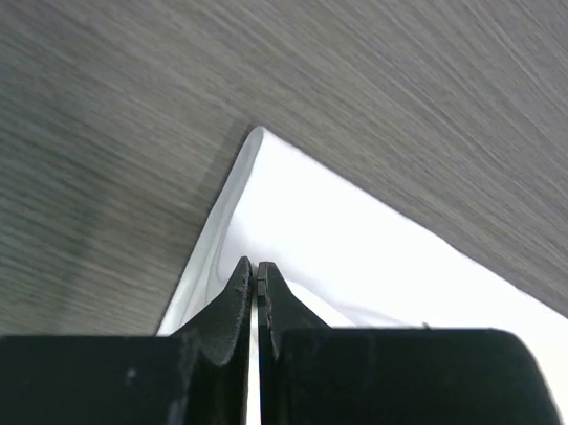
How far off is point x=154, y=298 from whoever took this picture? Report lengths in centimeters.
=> about 17.9 centimeters
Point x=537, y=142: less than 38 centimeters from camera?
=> yes
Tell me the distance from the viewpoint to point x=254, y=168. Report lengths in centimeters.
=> about 19.5 centimeters
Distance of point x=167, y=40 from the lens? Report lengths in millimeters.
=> about 173 millimeters
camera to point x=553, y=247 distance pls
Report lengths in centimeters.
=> about 30.8 centimeters
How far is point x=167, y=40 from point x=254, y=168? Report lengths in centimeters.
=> about 6.7 centimeters
